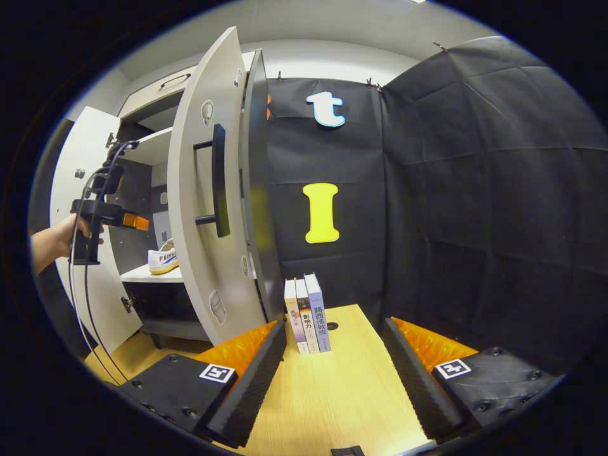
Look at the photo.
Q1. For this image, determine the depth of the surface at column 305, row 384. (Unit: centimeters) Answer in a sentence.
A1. The distance from the camera to the surface at column 305, row 384 is 37.1cm.

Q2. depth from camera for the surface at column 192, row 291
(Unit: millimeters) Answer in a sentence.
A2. Looking through the camera, the surface at column 192, row 291 is about 181mm away.

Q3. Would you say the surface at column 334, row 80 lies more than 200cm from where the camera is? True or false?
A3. false

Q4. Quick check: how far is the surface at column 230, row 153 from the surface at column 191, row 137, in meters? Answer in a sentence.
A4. Measured point to point, the surface at column 230, row 153 and the surface at column 191, row 137 are 0.168m apart.

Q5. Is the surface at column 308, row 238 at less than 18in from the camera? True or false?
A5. false

